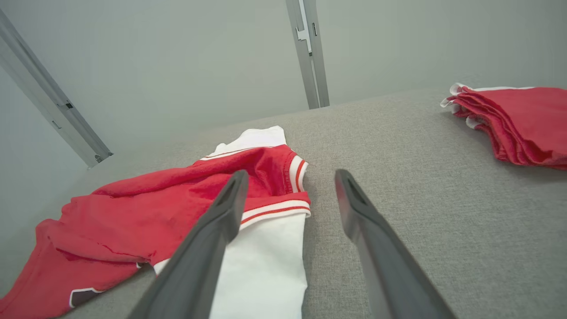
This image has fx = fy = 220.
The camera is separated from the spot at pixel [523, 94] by 26.1 cm.
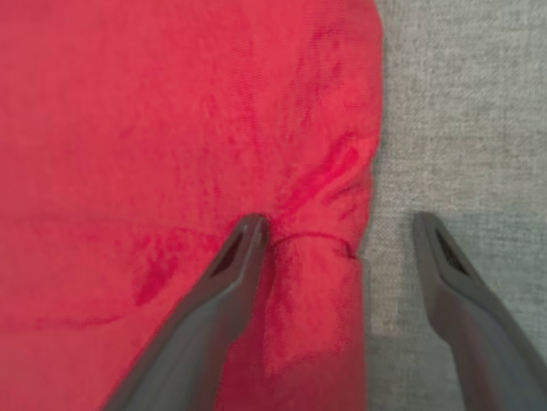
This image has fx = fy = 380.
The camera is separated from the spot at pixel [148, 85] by 11.9 cm.
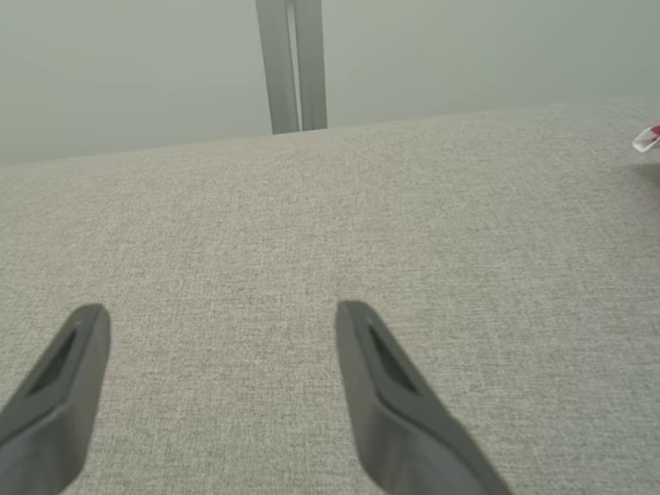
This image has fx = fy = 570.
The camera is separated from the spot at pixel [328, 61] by 74.5 cm.
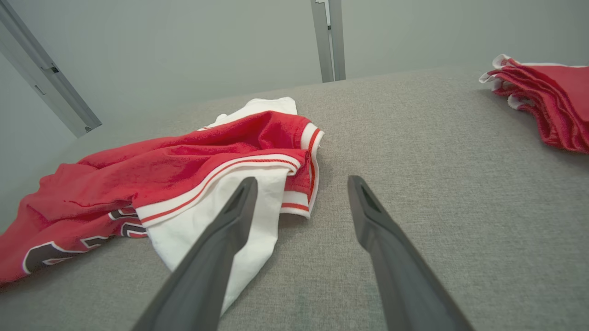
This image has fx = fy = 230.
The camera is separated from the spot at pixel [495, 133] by 22.3 cm.
